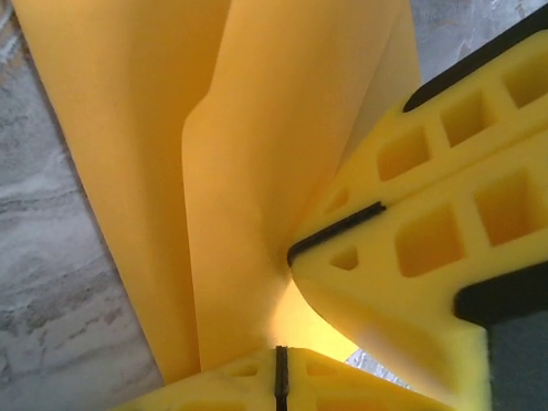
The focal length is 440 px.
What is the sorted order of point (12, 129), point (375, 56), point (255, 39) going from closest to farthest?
point (12, 129)
point (255, 39)
point (375, 56)

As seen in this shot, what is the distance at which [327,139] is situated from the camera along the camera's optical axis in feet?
0.323

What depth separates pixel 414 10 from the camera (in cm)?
11.7

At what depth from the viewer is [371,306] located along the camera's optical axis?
0.063 meters

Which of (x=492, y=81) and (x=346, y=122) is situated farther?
(x=346, y=122)

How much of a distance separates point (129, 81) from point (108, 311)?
0.124ft

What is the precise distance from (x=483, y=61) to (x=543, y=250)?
0.040 m

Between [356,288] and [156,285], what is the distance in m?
0.035

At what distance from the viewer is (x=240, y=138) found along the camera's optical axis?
84 mm

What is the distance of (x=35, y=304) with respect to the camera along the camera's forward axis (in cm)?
6.4

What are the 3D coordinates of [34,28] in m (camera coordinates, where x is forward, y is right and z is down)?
(0.061, -0.034, -0.025)

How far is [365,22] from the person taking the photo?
0.101 m

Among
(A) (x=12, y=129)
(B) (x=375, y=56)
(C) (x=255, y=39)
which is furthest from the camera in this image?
(B) (x=375, y=56)

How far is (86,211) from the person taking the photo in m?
0.068

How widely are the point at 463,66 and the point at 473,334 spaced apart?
50 mm

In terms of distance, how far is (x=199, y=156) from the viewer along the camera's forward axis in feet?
0.259

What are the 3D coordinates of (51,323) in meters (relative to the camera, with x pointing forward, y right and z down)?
(0.066, -0.034, 0.018)

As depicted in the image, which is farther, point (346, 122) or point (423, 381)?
point (346, 122)

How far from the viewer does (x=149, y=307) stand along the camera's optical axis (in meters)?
0.076

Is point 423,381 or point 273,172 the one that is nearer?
point 423,381

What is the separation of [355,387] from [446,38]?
10.5cm

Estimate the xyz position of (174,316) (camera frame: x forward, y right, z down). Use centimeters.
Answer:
(7.9, -1.8, 2.0)
